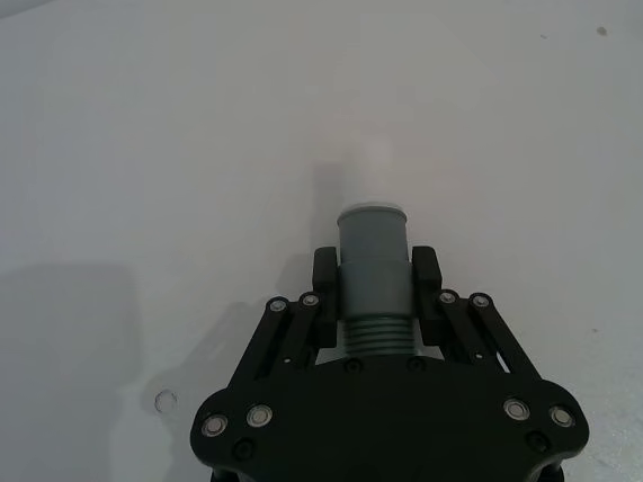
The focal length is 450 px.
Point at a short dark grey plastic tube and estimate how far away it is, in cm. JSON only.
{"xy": [376, 282], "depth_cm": 15.3}
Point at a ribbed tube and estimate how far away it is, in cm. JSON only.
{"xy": [372, 336], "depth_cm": 14.7}
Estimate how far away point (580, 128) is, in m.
0.207
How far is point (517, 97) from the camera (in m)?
0.218
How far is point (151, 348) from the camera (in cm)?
17.6
